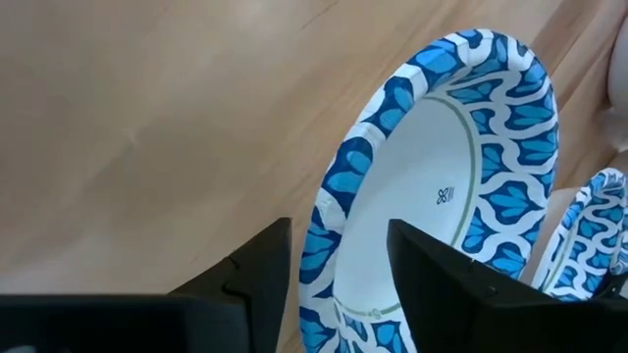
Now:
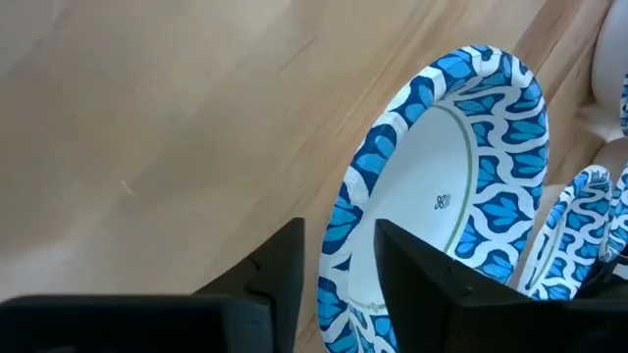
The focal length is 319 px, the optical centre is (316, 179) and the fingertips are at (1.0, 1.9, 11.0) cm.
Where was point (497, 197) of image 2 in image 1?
[505, 187]
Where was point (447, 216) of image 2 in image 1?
[452, 209]
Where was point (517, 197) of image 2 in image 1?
[526, 186]
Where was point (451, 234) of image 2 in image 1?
[457, 228]
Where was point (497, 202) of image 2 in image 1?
[505, 192]
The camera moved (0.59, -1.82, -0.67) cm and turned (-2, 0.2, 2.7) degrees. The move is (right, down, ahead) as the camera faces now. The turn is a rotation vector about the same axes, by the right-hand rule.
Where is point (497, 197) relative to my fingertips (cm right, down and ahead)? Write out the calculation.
Same point in image 1: (505, 187)
Lens distortion: small
Without the rotation = (505, 187) rotated by (2, -0.2, -2.7) degrees = (503, 167)
Parallax in y = 167 - 197 = -30 px
Pixels from centre = 167 - 179 = -12 px
Depth = (focal length * move down - pixels from centre * move ahead) / parallax = (319 * (-1.82) - (-12) * (-0.67)) / (-30) = (-580.58 - 8.04) / (-30) = -588.62 / (-30) = 19.6 cm
Right of the camera ≈ 11.3 cm
Down from the camera ≈ 1.1 cm
Offset = (right, down, depth) - fingertips = (11.3, 1.1, 19.6) - (1.0, 1.9, 11.0) = (10.3, -0.8, 8.6) cm
Between the fingers? no
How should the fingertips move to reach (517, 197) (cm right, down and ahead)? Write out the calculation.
Same point in image 1: (526, 186)
Lens distortion: small
Without the rotation = (526, 186) rotated by (2, -0.2, -2.7) degrees = (524, 165)
Parallax in y = 165 - 197 = -32 px
Pixels from centre = 165 - 179 = -14 px
Depth = (focal length * move down - pixels from centre * move ahead) / parallax = (319 * (-1.82) - (-14) * (-0.67)) / (-32) = (-580.58 - 9.38) / (-32) = -589.96 / (-32) = 18.4 cm
Right of the camera ≈ 11.8 cm
Down from the camera ≈ 1.1 cm
Offset = (right, down, depth) - fingertips = (11.8, 1.1, 18.4) - (1.0, 1.9, 11.0) = (10.8, -0.8, 7.4) cm
Between the fingers? no
